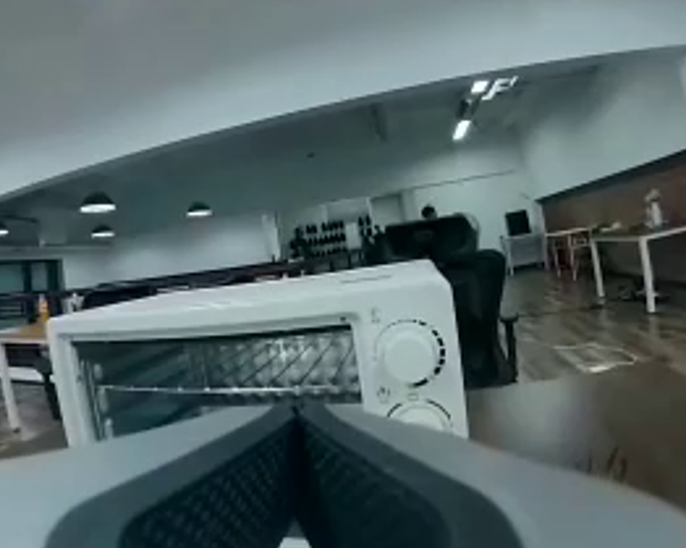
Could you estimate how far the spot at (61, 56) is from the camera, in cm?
The spot at (61, 56) sits about 293.9 centimetres away.
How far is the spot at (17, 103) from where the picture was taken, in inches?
Depth: 121.9 inches.
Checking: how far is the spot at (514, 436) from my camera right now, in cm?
The camera is 59.8 centimetres from the spot at (514, 436).
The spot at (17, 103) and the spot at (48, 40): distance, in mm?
About 788 millimetres, straight-line.
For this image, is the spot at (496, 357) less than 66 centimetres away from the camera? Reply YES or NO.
NO
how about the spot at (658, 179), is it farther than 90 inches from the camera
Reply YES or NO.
YES
